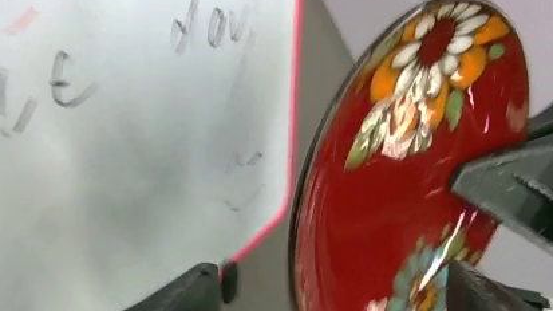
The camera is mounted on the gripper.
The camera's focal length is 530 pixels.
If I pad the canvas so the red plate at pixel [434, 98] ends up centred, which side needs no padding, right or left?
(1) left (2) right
(1) left
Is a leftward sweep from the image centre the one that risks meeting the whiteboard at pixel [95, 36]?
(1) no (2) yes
(2) yes
